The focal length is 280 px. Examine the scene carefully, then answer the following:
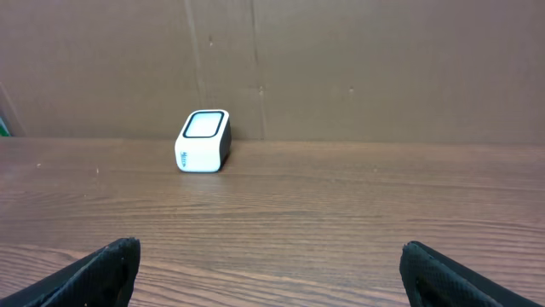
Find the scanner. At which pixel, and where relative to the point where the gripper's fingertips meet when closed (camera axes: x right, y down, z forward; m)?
(204, 141), offset (-0.123, -0.056, 0.428)

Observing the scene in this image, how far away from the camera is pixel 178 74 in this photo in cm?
65.0

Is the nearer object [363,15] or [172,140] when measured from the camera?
[363,15]

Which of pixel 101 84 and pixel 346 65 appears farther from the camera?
pixel 101 84

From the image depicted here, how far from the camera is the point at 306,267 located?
318 millimetres

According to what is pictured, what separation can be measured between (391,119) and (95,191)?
23.74 inches

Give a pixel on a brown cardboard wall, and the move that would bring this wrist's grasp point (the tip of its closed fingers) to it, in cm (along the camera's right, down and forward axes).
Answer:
(255, 61), offset (-3.0, -23.1, 50.1)

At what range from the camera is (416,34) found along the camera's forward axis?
0.51m

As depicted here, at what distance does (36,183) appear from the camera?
1.806ft

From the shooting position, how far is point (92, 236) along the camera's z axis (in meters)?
0.39

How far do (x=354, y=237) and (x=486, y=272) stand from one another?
0.458 feet

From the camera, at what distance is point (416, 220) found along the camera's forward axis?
1.231 feet

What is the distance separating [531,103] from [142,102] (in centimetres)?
84.2

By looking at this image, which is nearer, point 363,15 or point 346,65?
point 363,15

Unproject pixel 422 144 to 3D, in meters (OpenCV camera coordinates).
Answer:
(0.323, -0.016, 0.585)

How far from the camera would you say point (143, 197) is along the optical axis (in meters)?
0.48

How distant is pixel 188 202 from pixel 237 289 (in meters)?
0.20

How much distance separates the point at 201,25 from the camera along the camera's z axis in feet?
1.93

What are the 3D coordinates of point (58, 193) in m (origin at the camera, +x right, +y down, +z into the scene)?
(-0.391, 0.077, 0.506)
